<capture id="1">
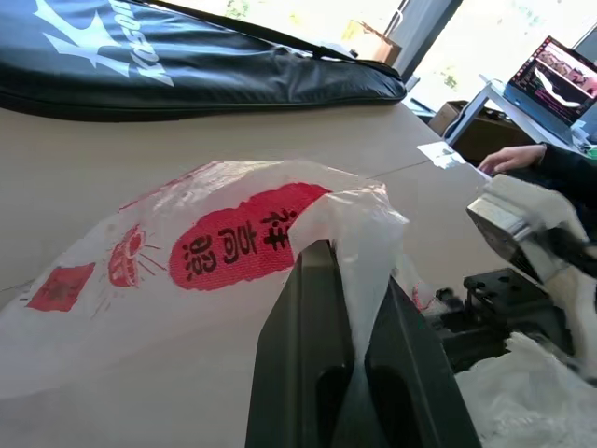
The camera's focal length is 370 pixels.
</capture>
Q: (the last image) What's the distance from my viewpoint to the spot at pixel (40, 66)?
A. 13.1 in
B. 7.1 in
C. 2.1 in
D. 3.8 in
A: A
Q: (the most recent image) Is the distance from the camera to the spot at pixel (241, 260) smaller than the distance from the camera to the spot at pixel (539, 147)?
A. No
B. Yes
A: B
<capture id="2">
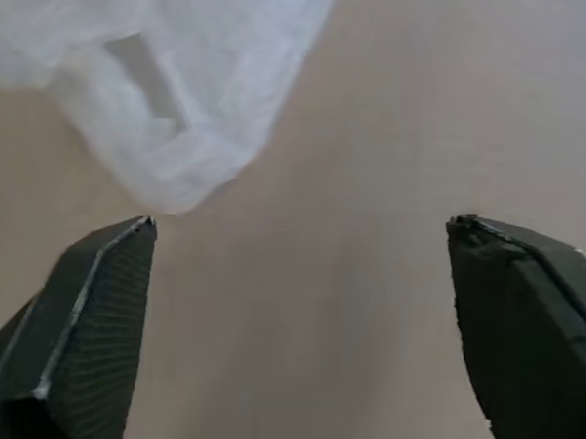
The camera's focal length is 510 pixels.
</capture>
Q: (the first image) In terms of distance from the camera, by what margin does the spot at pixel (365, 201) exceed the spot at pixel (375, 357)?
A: 1.1 in
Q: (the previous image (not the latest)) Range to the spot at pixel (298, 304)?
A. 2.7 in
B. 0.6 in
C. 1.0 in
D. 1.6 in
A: A
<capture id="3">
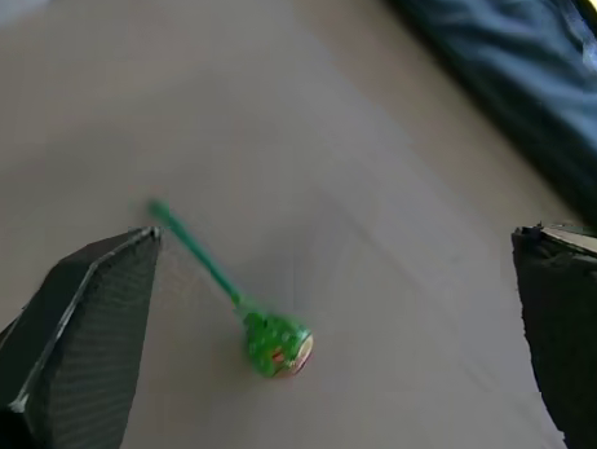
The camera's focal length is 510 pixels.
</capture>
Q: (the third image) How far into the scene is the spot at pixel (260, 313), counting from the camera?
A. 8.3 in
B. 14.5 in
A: A
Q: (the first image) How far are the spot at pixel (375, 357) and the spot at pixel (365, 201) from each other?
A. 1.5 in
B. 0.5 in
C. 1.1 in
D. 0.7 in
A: A
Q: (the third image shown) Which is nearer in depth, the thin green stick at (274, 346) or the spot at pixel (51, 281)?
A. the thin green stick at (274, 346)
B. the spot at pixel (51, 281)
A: B
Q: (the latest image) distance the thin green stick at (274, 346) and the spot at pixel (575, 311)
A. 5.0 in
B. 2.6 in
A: A
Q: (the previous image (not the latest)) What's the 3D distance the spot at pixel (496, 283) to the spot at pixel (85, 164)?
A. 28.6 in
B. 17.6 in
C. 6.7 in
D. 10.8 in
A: C
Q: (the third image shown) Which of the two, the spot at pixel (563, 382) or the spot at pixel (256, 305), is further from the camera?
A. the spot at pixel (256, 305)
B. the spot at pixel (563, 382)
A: A
